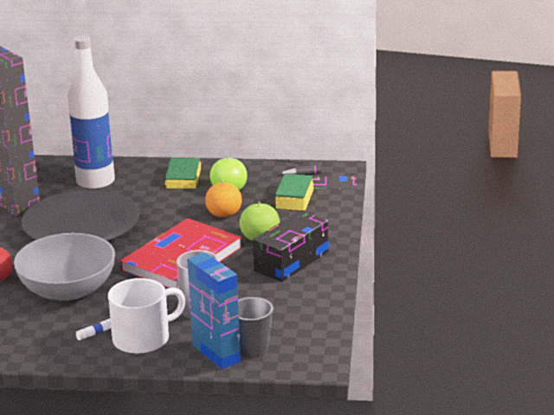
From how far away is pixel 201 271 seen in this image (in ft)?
7.247

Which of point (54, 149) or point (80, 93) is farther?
point (54, 149)

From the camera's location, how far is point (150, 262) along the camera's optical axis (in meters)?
2.512

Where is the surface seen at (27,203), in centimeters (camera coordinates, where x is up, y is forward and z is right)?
(0.7, 272.0, -47.7)

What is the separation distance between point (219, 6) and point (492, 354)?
1200 mm

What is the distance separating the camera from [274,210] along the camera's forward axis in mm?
2598

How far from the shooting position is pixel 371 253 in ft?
10.650

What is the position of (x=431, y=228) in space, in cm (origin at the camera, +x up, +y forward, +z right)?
(-6.2, 418.4, 45.4)

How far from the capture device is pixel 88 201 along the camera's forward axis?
2.739 meters

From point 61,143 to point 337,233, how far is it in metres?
0.835

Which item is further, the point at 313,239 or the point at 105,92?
the point at 105,92

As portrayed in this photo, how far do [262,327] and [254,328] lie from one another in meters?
0.015

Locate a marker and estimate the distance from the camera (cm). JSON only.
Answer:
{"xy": [304, 170], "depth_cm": 283.0}

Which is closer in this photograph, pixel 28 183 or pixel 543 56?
pixel 28 183

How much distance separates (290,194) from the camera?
269.9cm

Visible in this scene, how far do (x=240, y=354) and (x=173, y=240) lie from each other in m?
0.384

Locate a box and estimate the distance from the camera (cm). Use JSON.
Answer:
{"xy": [214, 309], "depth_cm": 221.1}

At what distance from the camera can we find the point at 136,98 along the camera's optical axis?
122.69 inches

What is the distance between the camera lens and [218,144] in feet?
10.338
